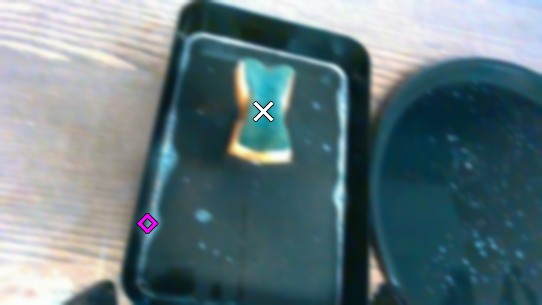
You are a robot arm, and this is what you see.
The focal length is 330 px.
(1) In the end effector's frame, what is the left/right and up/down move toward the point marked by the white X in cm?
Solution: right: 1.6 cm, then up: 0.1 cm
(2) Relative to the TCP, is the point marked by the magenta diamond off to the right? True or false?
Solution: false
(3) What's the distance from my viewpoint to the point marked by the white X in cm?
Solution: 28.9 cm
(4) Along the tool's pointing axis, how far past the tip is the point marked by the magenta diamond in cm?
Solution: 15.5 cm
